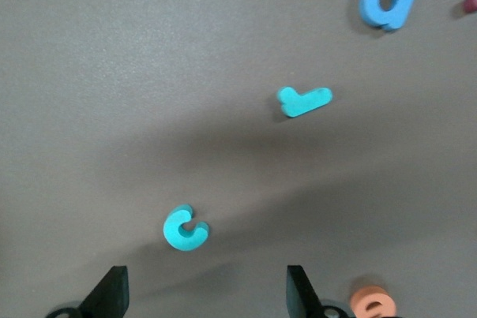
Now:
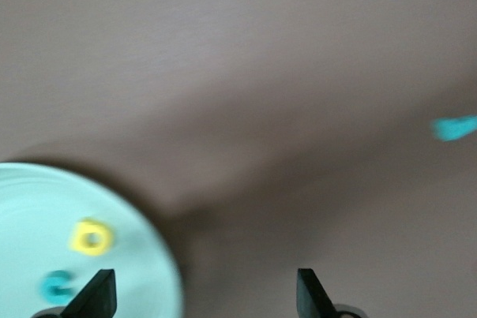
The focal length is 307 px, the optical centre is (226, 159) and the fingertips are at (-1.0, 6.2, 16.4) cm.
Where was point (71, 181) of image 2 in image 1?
out of view
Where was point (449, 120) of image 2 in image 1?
[296, 91]
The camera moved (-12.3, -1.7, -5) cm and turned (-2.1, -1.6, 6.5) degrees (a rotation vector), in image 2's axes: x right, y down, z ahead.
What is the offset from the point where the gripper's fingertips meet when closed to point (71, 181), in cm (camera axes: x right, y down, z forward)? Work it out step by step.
In image 1: out of view, so can't triangulate
Estimated depth ~ 19.2 cm
Right of the camera = (x - centre x) * depth / focal length = (71 - 226) * 19.2 / 307 = -9.7 cm
Down from the camera = (y - centre y) * depth / focal length = (181 - 159) * 19.2 / 307 = 1.4 cm
Offset = (right, down, depth) - fingertips = (-9.7, 1.4, 19.2) - (-1.0, 6.2, 16.4) = (-8.7, -4.8, 2.8) cm
Would the fingertips close on that exact spot? no
